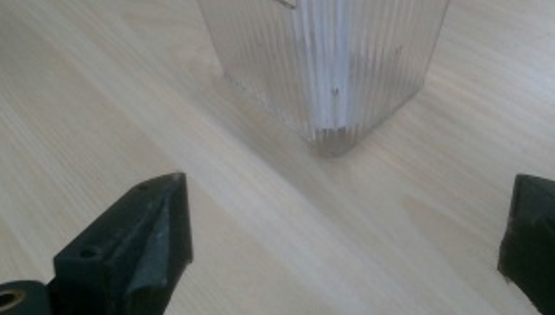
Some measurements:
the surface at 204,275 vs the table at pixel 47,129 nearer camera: The surface at 204,275.
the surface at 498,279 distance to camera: 17.2cm.
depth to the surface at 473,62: 24.9cm.
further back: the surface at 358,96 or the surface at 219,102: The surface at 219,102.
